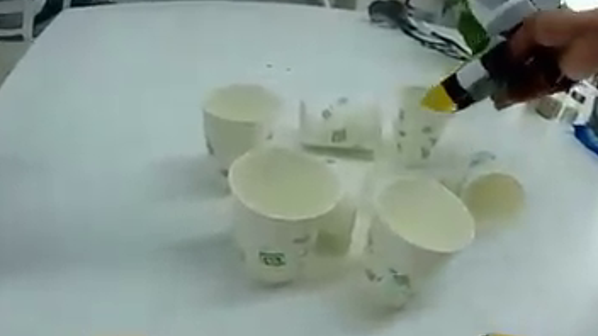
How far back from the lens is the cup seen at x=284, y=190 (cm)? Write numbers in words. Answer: Twenty-four centimetres
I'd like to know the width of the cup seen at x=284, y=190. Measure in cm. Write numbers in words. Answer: Six centimetres
